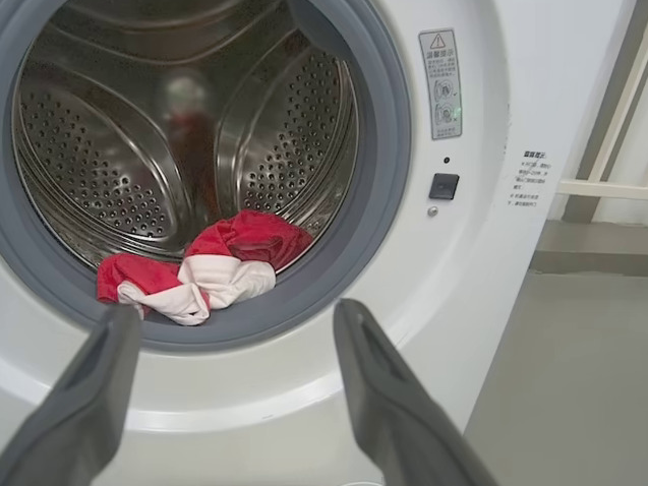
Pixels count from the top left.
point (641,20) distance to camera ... 59.7 inches
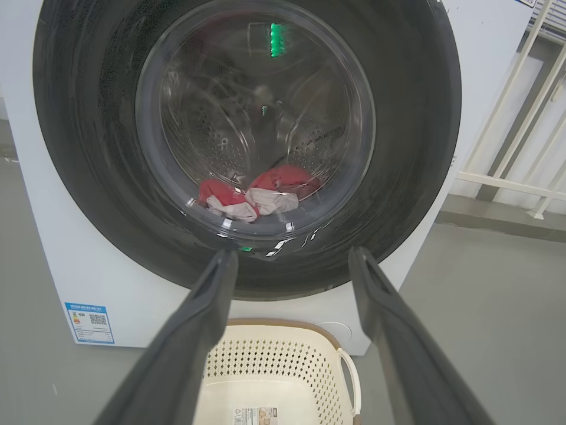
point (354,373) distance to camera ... 17.4 inches
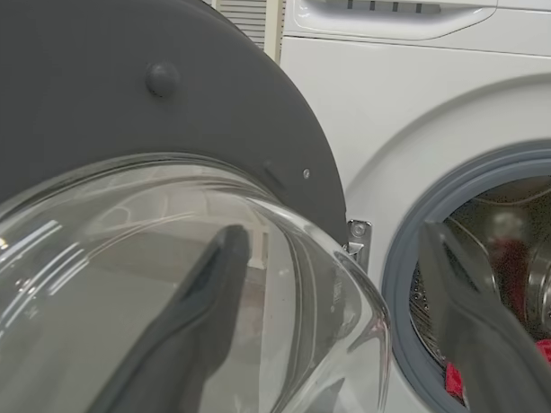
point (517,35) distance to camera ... 14.2 inches
